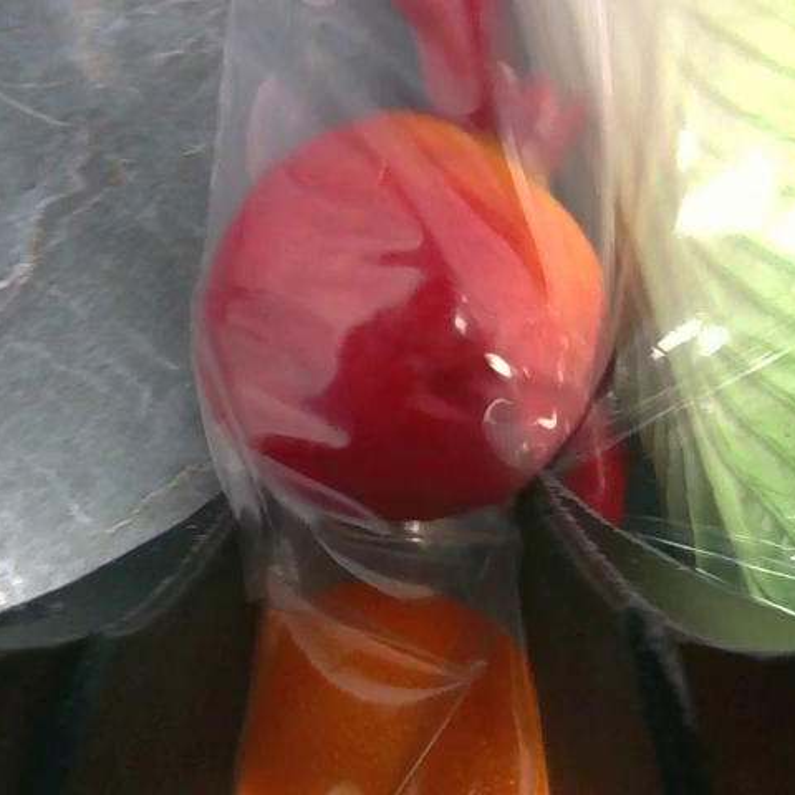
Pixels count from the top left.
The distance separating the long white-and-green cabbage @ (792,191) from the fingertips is 4.7 in.
